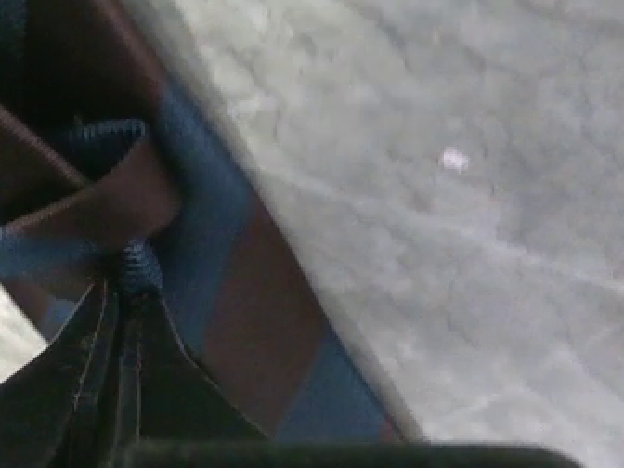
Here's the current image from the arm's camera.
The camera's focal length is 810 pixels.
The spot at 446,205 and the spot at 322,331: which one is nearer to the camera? the spot at 446,205
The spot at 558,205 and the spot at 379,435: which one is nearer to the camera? the spot at 558,205
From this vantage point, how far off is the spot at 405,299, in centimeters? around 15.4 centimetres
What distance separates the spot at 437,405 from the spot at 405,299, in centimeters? around 3.3 centimetres
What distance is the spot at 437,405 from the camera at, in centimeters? around 17.6 centimetres
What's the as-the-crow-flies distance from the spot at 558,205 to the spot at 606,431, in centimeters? around 6.3 centimetres
